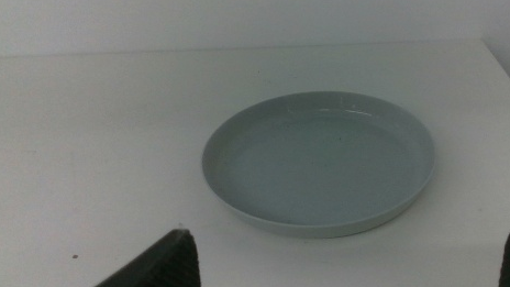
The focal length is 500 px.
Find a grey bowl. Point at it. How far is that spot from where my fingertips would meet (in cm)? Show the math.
Where the fingertips would meet: pixel (351, 266), depth ~ 11.9 cm
Grey bowl: pixel (318, 162), depth ~ 40.6 cm
Forward = object depth - fingertip depth = 40.6 - 11.9 = 28.7 cm
Right of the fingertips ~ -1.1 cm
Down from the fingertips ~ -0.9 cm
Total distance = sqrt(forward**2 + right**2 + down**2) = sqrt(28.7**2 + (-1.1)**2 + (-0.9)**2) = 28.7 cm
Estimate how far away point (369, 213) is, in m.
0.353
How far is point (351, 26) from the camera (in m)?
0.615
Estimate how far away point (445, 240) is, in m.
0.336
